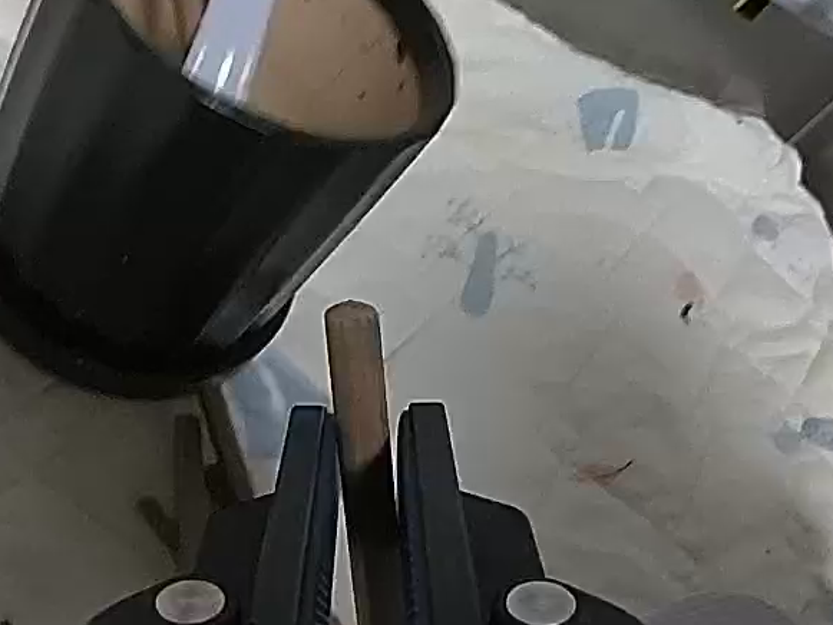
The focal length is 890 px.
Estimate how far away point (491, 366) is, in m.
0.326
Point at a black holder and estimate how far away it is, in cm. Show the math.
Location: (138, 228)
Opposite edges: (11, 59), (356, 222)
Apparent span = sqrt((356 - 11)**2 + (222 - 59)**2) = 382 px
Physical span ~ 9.1 cm
Depth = focal length * physical span / apparent span = 890 * 9.1 / 382 = 21.2 cm
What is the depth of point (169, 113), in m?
0.171
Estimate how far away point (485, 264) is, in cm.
35.9
